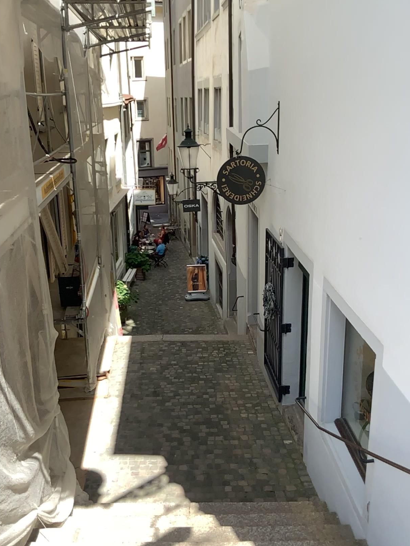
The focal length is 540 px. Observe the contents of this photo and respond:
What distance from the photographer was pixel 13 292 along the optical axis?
347 centimetres

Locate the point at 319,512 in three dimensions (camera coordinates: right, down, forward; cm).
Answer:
(99, 206, 472)

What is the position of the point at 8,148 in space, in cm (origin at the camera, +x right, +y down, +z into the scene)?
(-125, -80, 340)

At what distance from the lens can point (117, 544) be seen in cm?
382

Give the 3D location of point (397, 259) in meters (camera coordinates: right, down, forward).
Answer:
(1.09, -0.08, 3.05)

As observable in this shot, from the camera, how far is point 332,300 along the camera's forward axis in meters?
4.53

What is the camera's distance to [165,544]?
12.6 ft

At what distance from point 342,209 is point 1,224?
93.3 inches

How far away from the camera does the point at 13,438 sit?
3.26 metres

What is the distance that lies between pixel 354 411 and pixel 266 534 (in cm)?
119

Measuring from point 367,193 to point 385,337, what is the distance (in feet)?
3.02

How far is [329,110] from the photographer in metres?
4.16

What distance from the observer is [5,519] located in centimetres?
321

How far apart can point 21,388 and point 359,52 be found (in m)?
3.07

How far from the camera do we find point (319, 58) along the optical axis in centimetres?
433

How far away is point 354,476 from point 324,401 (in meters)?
0.98

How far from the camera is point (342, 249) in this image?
159 inches

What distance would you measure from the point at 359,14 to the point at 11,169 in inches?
96.9
